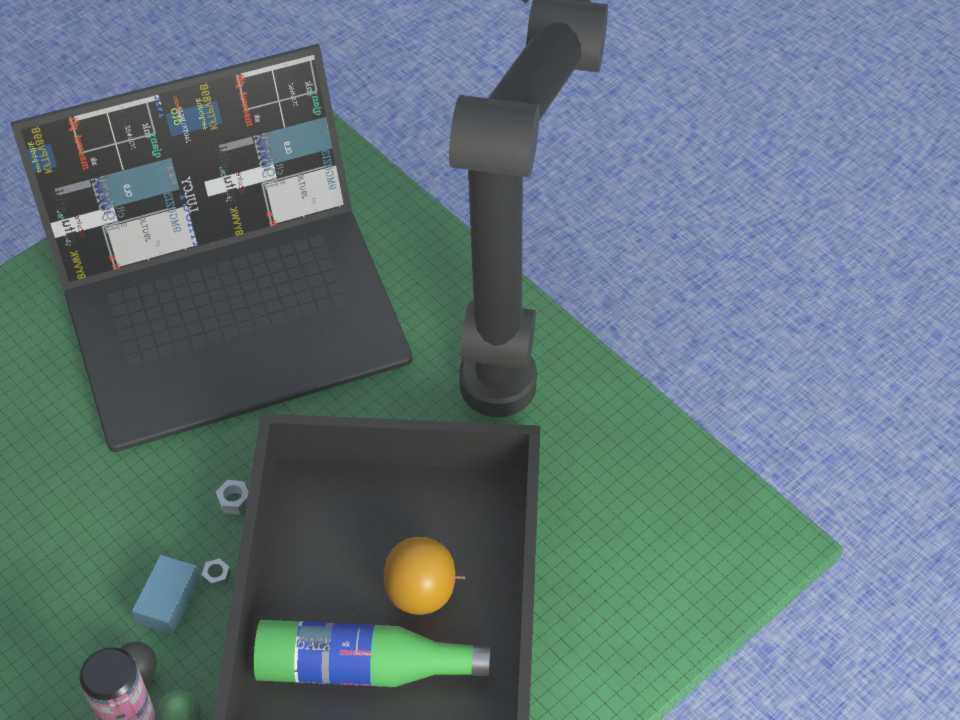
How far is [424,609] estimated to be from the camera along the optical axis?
5.486ft

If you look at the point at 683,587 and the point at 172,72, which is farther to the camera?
the point at 172,72

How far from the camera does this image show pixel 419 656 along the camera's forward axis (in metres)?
1.632

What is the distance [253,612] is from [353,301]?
411 mm

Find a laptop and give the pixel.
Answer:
[209, 246]

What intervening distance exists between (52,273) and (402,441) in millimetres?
509

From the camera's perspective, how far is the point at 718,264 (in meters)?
2.815

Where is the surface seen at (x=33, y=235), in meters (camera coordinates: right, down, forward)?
(-0.771, -0.215, 2.856)

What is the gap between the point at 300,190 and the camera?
6.506 ft

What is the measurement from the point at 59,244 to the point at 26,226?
1.001 metres

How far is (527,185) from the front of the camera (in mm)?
2920

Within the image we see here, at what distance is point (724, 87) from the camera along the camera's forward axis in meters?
3.058

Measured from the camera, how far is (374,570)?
1743mm

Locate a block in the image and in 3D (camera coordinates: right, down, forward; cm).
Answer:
(166,594), at (-32.2, 24.1, 169.7)

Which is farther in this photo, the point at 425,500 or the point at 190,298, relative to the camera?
the point at 190,298

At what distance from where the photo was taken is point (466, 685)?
1667 mm

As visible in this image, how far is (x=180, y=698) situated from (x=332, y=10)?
1856 mm

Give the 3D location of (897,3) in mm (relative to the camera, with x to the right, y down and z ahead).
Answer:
(804, -687, 3188)

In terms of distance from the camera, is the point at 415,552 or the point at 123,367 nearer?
the point at 415,552
